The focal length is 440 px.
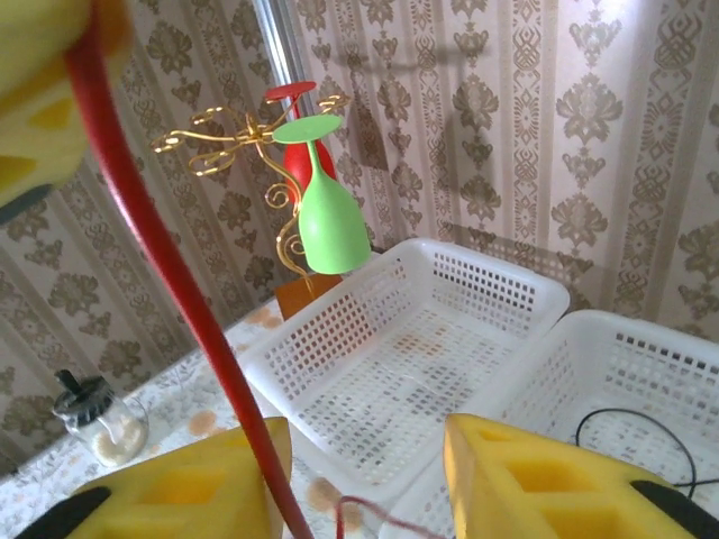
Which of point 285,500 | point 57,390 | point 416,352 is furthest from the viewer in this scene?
point 57,390

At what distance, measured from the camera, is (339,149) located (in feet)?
2.657

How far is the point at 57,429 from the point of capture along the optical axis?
688 mm

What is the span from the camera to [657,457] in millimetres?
435

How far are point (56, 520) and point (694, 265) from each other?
0.569m

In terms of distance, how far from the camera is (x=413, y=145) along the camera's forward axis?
67.0 centimetres

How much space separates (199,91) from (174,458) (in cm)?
72.4

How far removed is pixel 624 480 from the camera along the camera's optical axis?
64mm

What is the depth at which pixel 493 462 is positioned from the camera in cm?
6.9

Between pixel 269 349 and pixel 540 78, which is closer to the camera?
pixel 540 78

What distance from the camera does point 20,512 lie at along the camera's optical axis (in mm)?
540

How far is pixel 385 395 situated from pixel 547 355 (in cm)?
21.3

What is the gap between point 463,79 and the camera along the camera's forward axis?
55.0cm

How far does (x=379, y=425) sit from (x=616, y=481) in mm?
497

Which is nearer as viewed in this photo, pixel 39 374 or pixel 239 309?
pixel 39 374

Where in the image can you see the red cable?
(167, 281)

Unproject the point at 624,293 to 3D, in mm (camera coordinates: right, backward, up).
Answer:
(324, -540, -30)

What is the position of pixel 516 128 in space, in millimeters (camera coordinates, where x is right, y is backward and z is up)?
(188, -534, 172)
